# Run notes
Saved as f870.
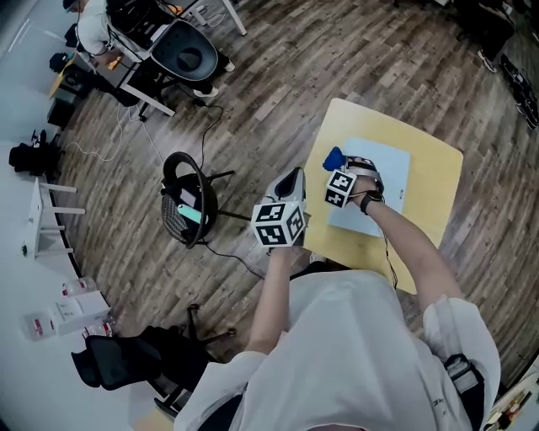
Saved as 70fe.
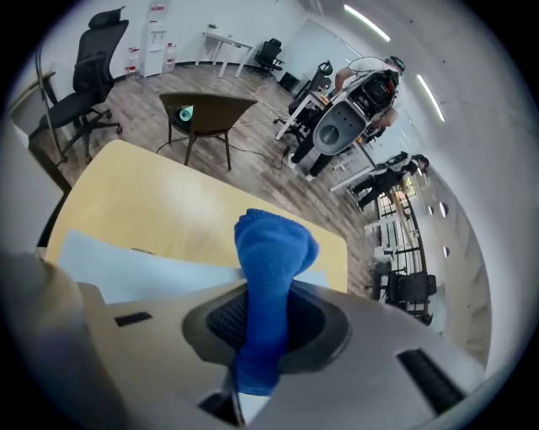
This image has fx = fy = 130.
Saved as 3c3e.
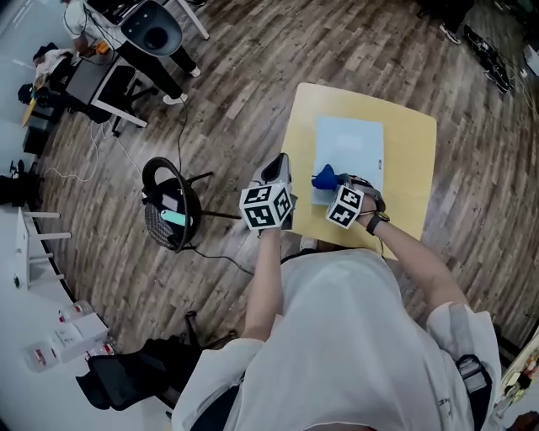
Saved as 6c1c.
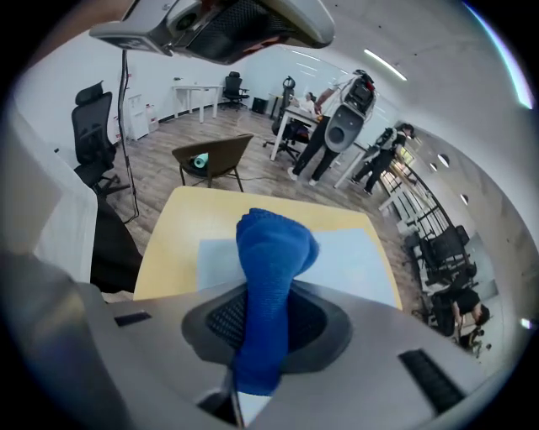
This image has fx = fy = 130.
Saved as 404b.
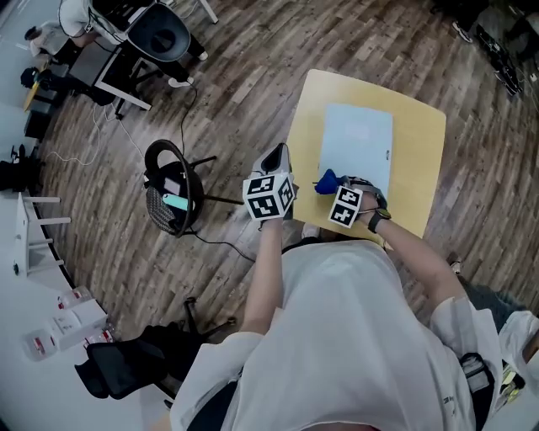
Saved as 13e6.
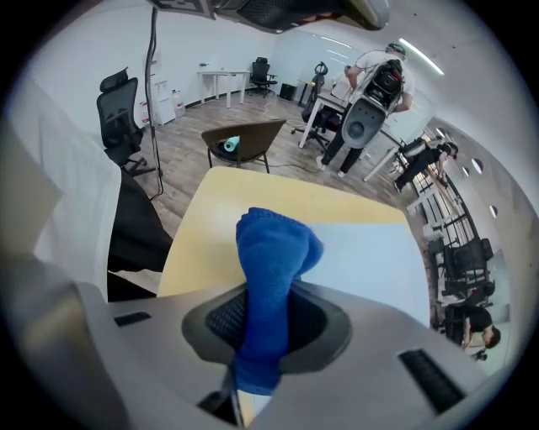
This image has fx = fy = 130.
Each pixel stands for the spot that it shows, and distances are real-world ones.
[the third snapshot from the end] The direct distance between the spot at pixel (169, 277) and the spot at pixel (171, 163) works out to 70.8 in.
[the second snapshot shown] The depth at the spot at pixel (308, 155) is 78.3 in.
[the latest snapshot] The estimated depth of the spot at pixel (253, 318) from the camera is 2.8 in.
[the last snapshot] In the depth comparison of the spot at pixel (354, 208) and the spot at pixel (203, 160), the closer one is the spot at pixel (354, 208).
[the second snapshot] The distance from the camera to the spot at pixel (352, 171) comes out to 117.3 in.
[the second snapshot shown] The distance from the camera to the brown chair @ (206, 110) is 18.3 in.
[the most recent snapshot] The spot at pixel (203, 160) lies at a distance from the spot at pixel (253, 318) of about 64.9 in.
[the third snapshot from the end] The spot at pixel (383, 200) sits 98.8 in from the camera.
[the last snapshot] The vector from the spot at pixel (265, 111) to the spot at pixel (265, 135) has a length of 100.3 in.
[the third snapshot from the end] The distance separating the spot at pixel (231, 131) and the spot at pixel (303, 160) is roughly 67.0 in.
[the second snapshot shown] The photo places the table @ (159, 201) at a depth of 6.1 in.
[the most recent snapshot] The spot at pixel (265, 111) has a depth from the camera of 94.3 in.
